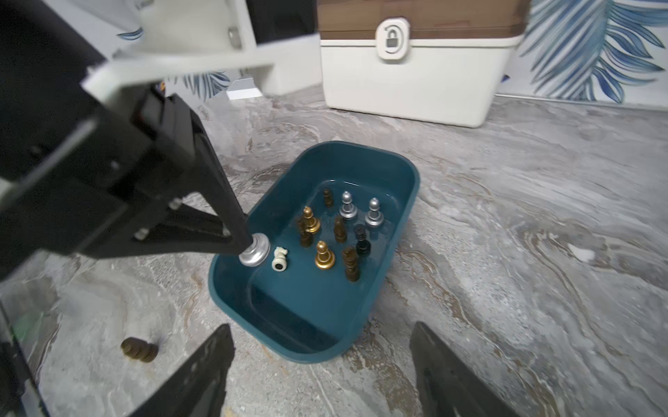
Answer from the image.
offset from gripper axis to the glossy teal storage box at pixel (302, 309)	left by 2.5 centimetres and down by 12.4 centimetres
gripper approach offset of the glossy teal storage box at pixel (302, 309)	12.0 centimetres
